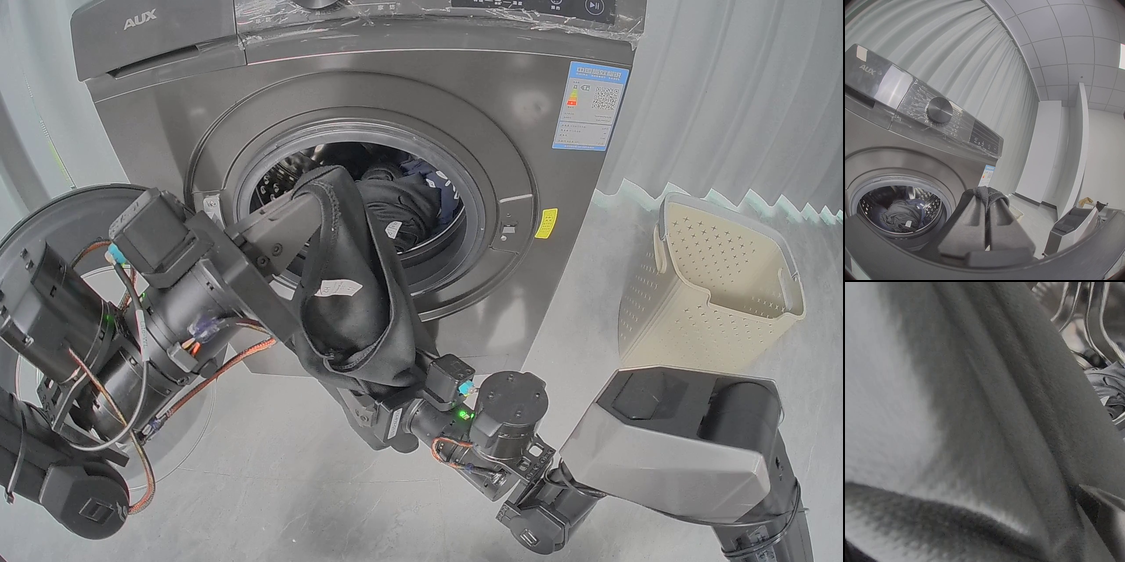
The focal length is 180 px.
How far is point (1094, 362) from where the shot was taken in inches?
15.16

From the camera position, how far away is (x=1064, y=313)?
36.5 cm

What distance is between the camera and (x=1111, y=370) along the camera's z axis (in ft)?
0.929

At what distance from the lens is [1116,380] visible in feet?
0.870

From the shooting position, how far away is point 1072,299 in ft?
1.105

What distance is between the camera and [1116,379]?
0.877ft

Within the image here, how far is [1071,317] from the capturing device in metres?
0.359

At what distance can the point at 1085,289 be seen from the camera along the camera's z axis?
12.02 inches
